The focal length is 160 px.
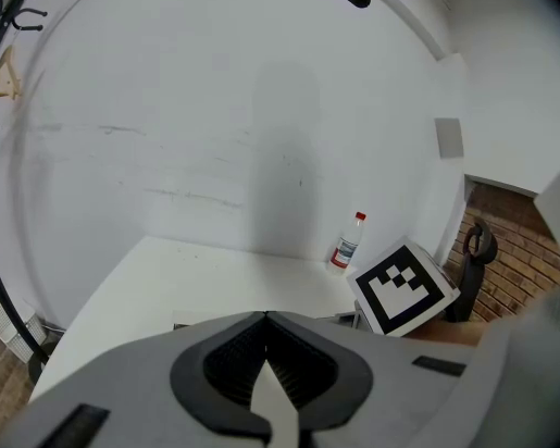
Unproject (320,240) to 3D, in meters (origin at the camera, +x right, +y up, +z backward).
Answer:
(0.153, -0.064, -0.617)

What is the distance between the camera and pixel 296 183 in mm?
519

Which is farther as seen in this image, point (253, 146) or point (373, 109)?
point (373, 109)

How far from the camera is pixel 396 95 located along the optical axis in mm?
539

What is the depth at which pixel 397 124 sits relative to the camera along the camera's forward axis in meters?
0.584

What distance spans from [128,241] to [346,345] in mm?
601

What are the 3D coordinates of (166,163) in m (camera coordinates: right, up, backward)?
(-0.309, 0.169, -0.379)

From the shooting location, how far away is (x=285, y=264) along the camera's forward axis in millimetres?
532

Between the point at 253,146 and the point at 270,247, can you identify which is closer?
the point at 253,146

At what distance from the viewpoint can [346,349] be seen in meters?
0.060

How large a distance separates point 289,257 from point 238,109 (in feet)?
1.668

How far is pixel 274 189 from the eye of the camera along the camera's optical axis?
503 mm

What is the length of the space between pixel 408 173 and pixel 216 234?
2.928 ft

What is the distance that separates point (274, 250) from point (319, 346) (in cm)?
50.5

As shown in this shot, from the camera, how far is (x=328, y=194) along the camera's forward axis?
1.870 feet

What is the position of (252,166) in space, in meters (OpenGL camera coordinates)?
(-0.078, 0.168, -0.462)

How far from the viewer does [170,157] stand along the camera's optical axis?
377mm

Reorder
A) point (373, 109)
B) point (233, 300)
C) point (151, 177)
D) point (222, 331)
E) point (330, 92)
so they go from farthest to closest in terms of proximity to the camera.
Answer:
point (373, 109)
point (330, 92)
point (151, 177)
point (233, 300)
point (222, 331)

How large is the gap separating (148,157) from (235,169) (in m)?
0.252

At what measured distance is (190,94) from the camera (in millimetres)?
341

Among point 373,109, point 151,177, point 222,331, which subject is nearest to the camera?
point 222,331

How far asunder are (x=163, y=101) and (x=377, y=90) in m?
0.761

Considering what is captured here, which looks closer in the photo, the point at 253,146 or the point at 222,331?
the point at 222,331
